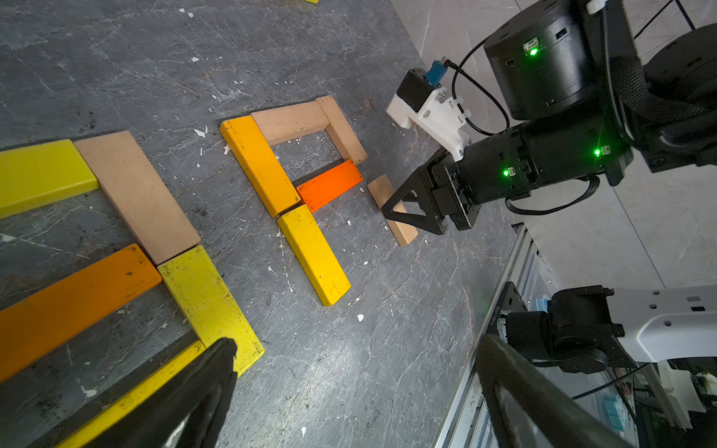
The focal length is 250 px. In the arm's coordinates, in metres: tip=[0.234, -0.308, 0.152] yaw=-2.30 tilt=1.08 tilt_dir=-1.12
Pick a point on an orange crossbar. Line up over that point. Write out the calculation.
Orange crossbar: pixel (342, 178)
Going straight down, the gripper lands at: (260, 355)
Error right in the picture ≈ 0.061 m
Error up in the picture ≈ 0.169 m
Picture right, in the arm's axes = (cos(yaw), sin(yaw)) = (cos(-2.30), sin(-2.30)) = (-0.666, -0.746)
Picture up, in the arm's axes = (-sin(yaw), cos(yaw)) = (0.746, -0.666)
Move = error right × picture right + error up × picture up = 0.061 × (-0.666, -0.746) + 0.169 × (0.746, -0.666) = (0.085, -0.158) m
Target = tip + move = (0.234, -0.308) + (0.085, -0.158) = (0.319, -0.466) m
Length of the move = √(0.085² + (-0.158)²) = 0.179 m
Lined up before the move (within 0.02 m)? 0.179 ≥ 0.02, so no
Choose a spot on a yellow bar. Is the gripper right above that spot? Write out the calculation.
Yellow bar: pixel (192, 279)
Going straight down, the gripper lands at: (260, 355)
Error right in the picture ≈ -0.054 m
Error up in the picture ≈ 0.044 m
Picture right, in the arm's axes = (cos(yaw), sin(yaw)) = (cos(-2.30), sin(-2.30)) = (-0.666, -0.746)
Picture up, in the arm's axes = (-sin(yaw), cos(yaw)) = (0.746, -0.666)
Move = error right × picture right + error up × picture up = -0.054 × (-0.666, -0.746) + 0.044 × (0.746, -0.666) = (0.069, 0.011) m
Target = tip + move = (0.234, -0.308) + (0.069, 0.011) = (0.303, -0.297) m
Length of the move = √(0.069² + 0.011²) = 0.070 m
Lined up (within 0.02 m)? 0.070 ≥ 0.02, so no
